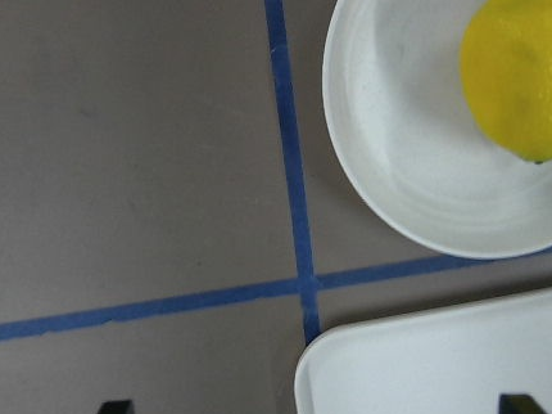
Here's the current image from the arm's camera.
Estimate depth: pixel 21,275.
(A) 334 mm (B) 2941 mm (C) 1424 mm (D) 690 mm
(A)
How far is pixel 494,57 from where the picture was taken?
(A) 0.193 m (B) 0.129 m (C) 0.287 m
(C)
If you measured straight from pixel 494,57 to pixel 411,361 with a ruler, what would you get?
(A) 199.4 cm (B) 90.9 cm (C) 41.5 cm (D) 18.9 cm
(D)
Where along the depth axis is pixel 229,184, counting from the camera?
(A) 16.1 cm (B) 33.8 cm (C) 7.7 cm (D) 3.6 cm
(B)
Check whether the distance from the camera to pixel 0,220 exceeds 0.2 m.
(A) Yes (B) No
(A)
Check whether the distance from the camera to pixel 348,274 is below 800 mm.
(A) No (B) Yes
(B)
